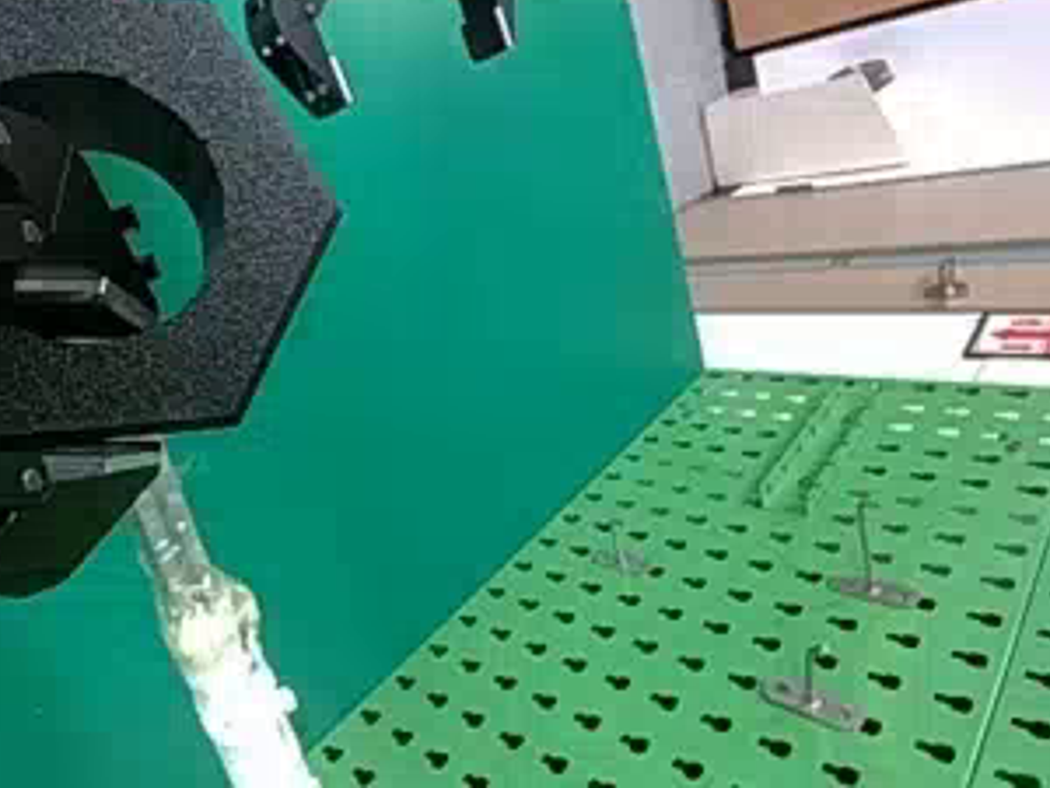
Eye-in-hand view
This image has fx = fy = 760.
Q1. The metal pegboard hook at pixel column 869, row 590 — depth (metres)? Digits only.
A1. 0.704

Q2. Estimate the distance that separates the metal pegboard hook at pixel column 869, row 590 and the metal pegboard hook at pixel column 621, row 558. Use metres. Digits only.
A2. 0.253

